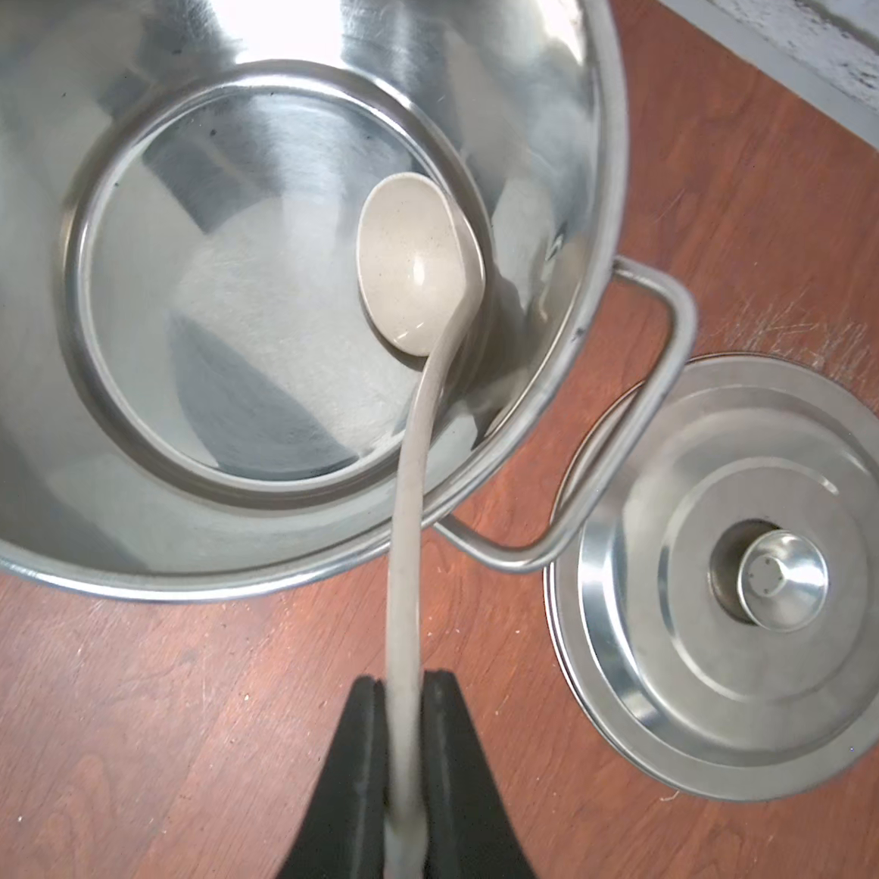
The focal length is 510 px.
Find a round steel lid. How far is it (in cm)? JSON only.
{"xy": [740, 593], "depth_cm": 30.6}
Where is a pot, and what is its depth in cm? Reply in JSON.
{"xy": [38, 180], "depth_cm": 26.6}
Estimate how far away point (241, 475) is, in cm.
30.2
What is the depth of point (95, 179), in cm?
29.8
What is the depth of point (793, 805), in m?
0.331
